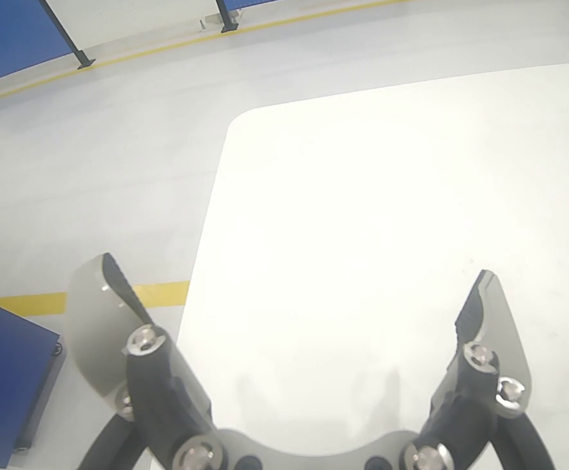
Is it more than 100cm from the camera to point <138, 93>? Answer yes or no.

Yes.

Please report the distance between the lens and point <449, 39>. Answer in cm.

195.1cm.

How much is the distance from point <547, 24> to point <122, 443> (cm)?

287.4cm.

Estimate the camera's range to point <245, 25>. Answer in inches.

113.1in.

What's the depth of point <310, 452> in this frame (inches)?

9.0in.

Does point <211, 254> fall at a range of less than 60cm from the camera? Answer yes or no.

Yes.

